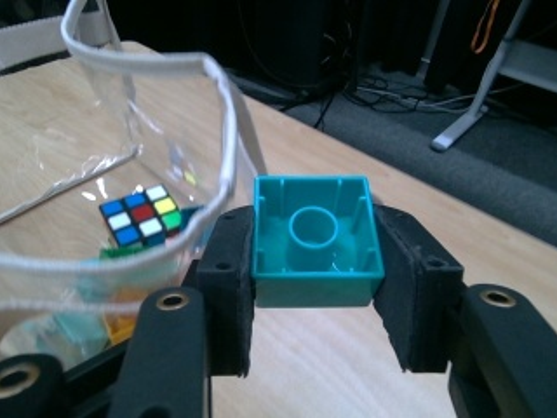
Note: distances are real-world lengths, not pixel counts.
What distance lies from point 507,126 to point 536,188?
46.4 centimetres

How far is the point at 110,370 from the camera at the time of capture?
0.063m

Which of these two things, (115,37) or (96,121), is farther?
(96,121)

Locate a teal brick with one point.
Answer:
(314,241)

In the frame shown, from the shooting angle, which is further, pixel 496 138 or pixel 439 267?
pixel 496 138

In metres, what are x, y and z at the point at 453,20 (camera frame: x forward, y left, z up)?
(1.773, -0.826, 0.893)

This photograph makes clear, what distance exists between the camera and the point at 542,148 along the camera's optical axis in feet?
5.576

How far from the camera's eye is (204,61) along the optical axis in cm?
18.5

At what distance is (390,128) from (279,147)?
4.610 feet

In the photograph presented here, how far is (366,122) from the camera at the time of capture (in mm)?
1780

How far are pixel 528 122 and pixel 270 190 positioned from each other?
219.1cm

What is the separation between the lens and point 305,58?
1673mm

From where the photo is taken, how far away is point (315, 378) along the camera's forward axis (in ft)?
0.925

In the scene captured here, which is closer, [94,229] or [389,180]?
[94,229]

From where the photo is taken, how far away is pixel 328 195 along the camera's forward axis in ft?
0.327

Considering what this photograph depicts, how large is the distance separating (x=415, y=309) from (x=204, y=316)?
39 mm

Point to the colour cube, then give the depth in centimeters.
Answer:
[141, 215], 30.9 centimeters

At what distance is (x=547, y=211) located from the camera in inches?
55.31

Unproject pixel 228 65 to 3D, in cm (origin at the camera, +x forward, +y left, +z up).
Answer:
(181.8, 23.8, 68.9)
